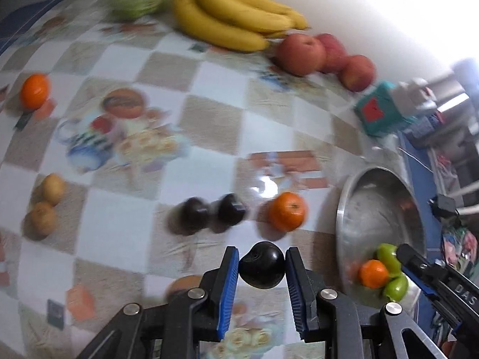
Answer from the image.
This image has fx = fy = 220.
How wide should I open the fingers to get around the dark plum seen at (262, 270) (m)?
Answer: around 0.027 meters
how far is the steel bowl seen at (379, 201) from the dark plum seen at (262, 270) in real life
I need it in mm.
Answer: around 265 millimeters
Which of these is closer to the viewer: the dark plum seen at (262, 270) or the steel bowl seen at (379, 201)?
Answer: the dark plum
